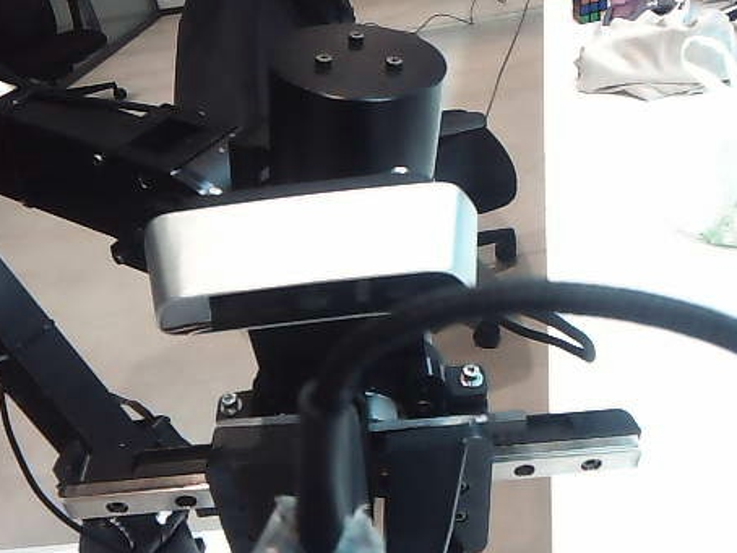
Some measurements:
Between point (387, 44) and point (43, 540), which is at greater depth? It would be point (43, 540).
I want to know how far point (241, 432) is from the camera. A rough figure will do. 21 cm or so.
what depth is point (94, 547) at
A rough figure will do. Somewhere near 53 cm.
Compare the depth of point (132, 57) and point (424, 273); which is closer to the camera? Point (424, 273), by the look of it.
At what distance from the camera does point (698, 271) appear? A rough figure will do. About 77 cm from the camera.
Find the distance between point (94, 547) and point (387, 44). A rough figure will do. About 43 cm apart.
